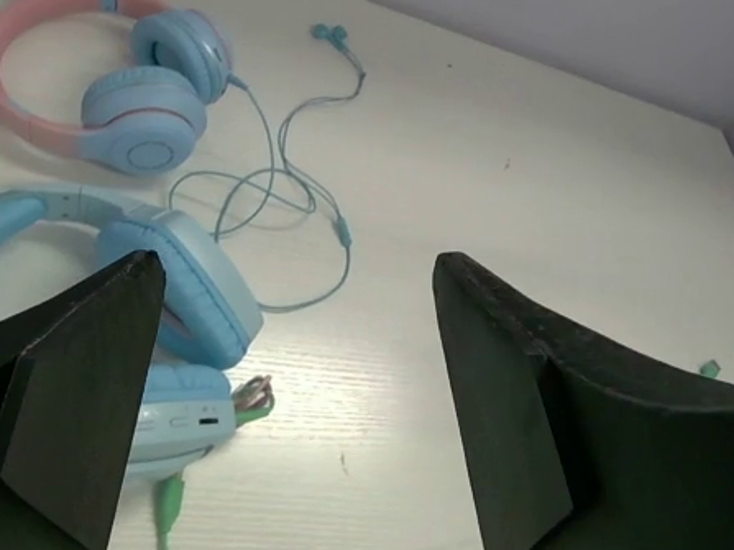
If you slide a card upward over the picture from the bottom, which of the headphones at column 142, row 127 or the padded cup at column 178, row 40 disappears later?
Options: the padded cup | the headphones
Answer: the padded cup
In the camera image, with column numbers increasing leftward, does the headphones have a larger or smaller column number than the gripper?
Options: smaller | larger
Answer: larger
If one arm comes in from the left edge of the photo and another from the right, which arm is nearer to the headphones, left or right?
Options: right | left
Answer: left
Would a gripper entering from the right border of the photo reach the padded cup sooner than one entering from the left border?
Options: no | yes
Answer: no
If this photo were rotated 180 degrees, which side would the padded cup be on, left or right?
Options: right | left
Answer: right
